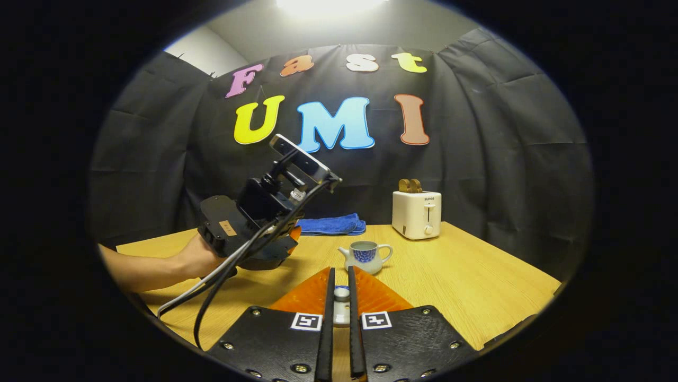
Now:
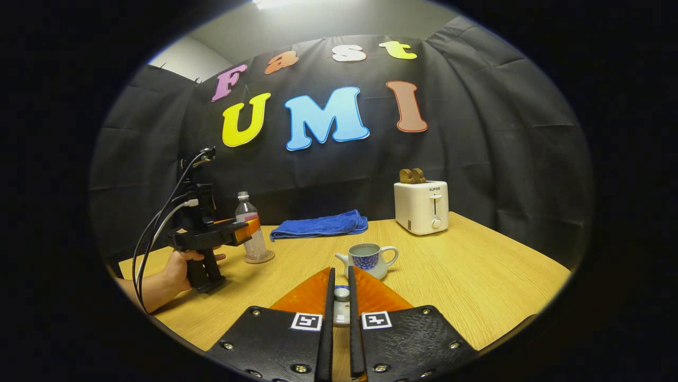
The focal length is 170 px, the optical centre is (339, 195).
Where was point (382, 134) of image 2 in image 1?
[386, 145]
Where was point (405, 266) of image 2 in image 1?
[398, 264]
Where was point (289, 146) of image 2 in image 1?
[298, 149]
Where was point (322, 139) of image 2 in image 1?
[330, 145]
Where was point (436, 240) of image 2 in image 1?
[428, 245]
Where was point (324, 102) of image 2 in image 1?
[335, 110]
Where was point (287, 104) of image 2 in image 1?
[299, 108]
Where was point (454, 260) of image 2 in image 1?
[441, 262]
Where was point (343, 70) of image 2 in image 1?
[355, 79]
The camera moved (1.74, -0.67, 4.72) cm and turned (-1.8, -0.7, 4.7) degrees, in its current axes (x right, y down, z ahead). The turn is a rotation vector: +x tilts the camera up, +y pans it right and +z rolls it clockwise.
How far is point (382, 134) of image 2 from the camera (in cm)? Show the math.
In image 1: (386, 145)
Lens distortion: too large to triangulate
Depth by eye ≈ 62.9 cm
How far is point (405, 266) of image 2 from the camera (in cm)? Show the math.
In image 1: (398, 264)
Lens distortion: too large to triangulate
Depth by eye ≈ 29.2 cm
